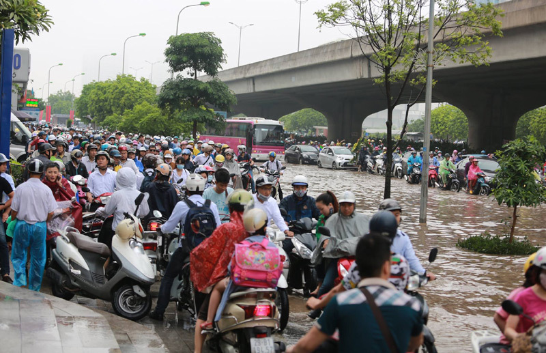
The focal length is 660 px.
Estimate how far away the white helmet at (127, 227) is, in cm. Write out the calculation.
Opposite edges: (114, 229), (143, 229)
Real size ~ 31.6 cm
Apparent size = 143 - 114 = 29 px
Depth = focal length * real size / apparent size = 660 * 31.6 / 29 = 719.2 cm
